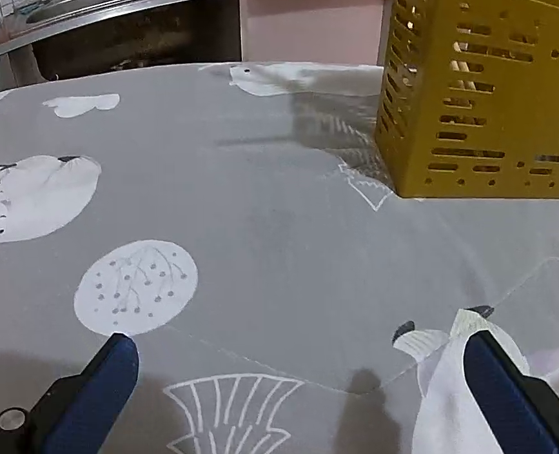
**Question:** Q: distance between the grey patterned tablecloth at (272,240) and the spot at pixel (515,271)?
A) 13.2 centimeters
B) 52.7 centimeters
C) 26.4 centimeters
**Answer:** A)

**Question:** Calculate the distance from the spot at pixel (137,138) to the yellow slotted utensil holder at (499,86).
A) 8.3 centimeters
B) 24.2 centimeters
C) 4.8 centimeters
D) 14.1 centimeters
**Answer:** B)

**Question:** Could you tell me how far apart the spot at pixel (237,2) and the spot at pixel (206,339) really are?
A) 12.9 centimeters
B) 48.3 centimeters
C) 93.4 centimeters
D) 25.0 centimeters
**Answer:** C)

